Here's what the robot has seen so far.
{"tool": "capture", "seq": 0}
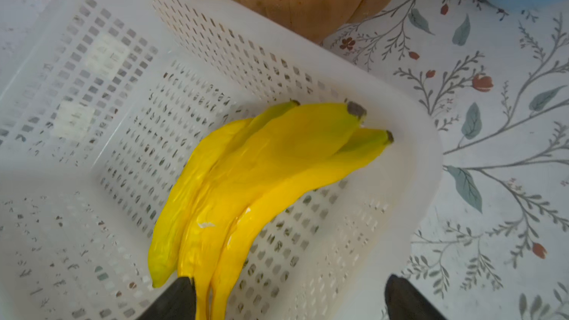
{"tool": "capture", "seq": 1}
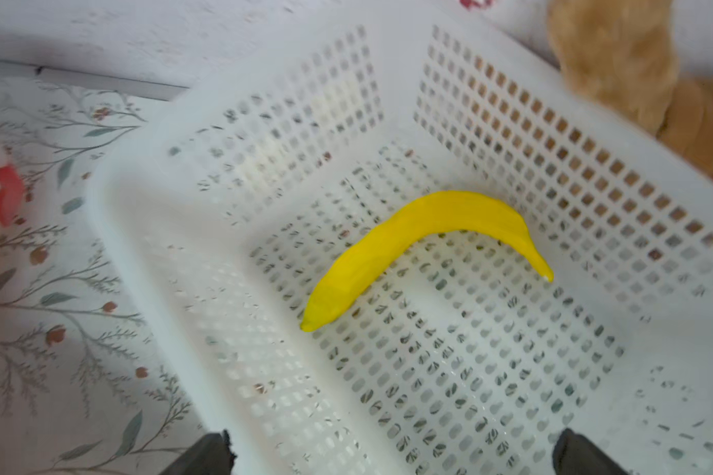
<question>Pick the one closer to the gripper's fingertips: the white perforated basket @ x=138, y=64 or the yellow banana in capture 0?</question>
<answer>the yellow banana</answer>
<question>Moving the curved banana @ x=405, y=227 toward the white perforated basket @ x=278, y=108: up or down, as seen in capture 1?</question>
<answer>up</answer>
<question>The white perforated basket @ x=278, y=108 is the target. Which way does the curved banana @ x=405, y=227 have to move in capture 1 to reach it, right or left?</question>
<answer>left</answer>
